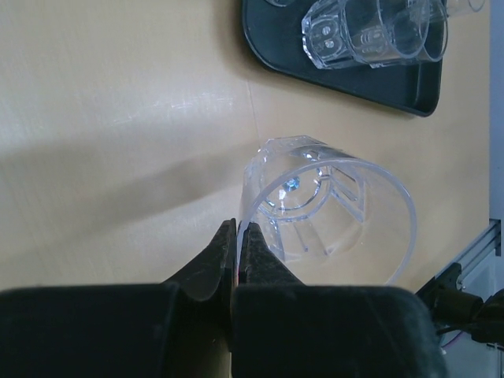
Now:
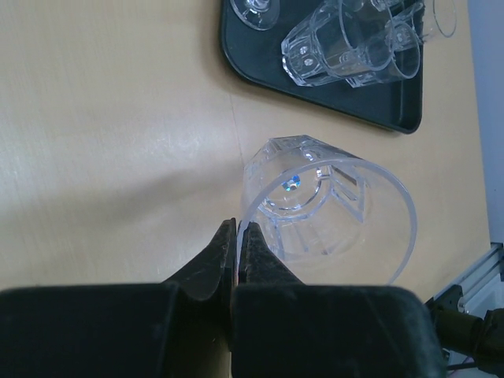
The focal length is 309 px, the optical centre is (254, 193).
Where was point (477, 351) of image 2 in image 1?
[473, 329]
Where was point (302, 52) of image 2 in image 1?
[325, 33]
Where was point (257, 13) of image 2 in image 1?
out of view
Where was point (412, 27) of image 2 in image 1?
[438, 0]
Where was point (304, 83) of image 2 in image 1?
[323, 65]
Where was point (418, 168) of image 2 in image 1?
[429, 151]
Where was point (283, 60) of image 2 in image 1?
[304, 40]
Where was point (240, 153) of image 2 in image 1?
[258, 145]
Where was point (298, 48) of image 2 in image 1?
[321, 27]
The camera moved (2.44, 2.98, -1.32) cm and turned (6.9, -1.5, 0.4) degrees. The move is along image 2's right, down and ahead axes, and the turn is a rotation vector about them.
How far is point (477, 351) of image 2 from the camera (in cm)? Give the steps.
Same point in image 1: (473, 329)
Lens distortion: small
With the camera's turn undone = (473, 329) rotated by (-6.9, 1.5, -0.4) degrees = (501, 378)
Shift in y = 378 - 351 = 27 px
Pixels from centre = 378 - 193 = 185 px
Depth = (focal length · move down - pixels from centre · move ahead) / shift = (309 · 2.98 - 185 · (-1.32)) / 27 = (920.82 - (-244.2)) / 27 = 1165.02 / 27 = 43.1 cm
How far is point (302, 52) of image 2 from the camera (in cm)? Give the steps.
Same point in image 1: (325, 33)
Lens distortion: small
With the camera's turn undone = (325, 33) rotated by (-6.9, 1.5, -0.4) degrees = (329, 76)
Shift in x = 329 - 302 = 27 px
Pixels from centre = 329 - 254 = 75 px
Depth = (focal length · move right - pixels from centre · move ahead) / shift = (309 · 2.44 - 75 · (-1.32)) / 27 = (753.96 - (-99)) / 27 = 852.96 / 27 = 31.6 cm
